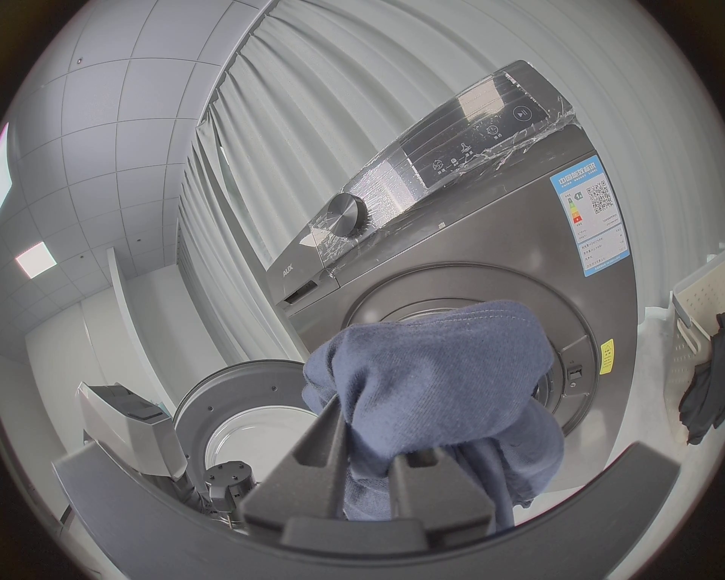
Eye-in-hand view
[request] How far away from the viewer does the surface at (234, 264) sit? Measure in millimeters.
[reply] approx. 1412 millimeters
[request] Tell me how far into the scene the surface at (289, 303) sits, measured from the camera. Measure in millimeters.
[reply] approx. 426 millimeters
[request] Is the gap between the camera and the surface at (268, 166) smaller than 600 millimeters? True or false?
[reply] false
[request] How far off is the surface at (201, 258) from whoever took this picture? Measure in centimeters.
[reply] approx. 187.9 centimeters
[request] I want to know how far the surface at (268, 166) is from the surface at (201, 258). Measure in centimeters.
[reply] approx. 161.9 centimeters
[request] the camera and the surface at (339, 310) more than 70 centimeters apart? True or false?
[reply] false
